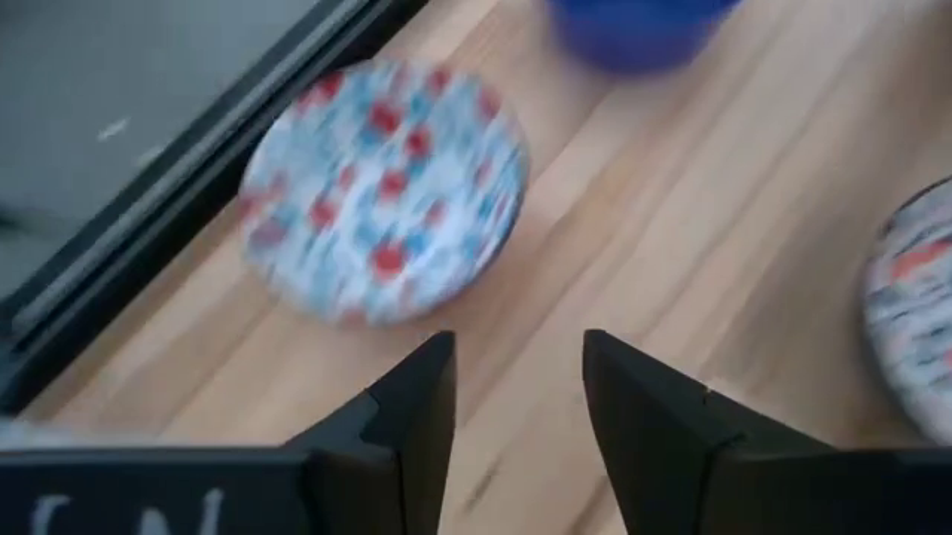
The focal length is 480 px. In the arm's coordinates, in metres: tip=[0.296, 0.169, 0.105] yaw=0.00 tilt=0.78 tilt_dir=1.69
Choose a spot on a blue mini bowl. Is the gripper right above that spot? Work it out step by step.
Blue mini bowl: at (632, 36)
Where the gripper would land: (534, 419)
Offset right in the picture ≈ 0.055 m
Offset up in the picture ≈ 0.171 m
Picture right, in the arm's axes = (cos(yaw), sin(yaw)) = (cos(0.00), sin(0.00)) = (1.000, 0.000)
Picture up, in the arm's axes = (-sin(yaw), cos(yaw)) = (0.000, 1.000)
Move = offset right * picture right + offset up * picture up = 0.055 * (1.000, 0.000) + 0.171 * (0.000, 1.000) = (0.055, 0.171) m
Target = tip + move = (0.296, 0.169) + (0.055, 0.171) = (0.351, 0.340) m
Distance to move = sqrt(0.055^2 + 0.171^2) = 0.180 m
Lined up (within 0.02 m)? 0.180 >= 0.02, so no
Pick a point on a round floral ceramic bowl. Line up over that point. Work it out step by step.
Round floral ceramic bowl: at (384, 185)
Where the gripper would land: (534, 419)
Offset right in the picture ≈ -0.071 m
Offset up in the picture ≈ 0.114 m
Picture right, in the arm's axes = (cos(yaw), sin(yaw)) = (cos(0.00), sin(0.00)) = (1.000, 0.000)
Picture up, in the arm's axes = (-sin(yaw), cos(yaw)) = (0.000, 1.000)
Move = offset right * picture right + offset up * picture up = -0.071 * (1.000, 0.000) + 0.114 * (0.000, 1.000) = (-0.071, 0.114) m
Target = tip + move = (0.296, 0.169) + (-0.071, 0.114) = (0.225, 0.283) m
Distance to move = sqrt((-0.071)^2 + 0.114^2) = 0.134 m
Lined up before moving (within 0.02 m)? 0.134 >= 0.02, so no
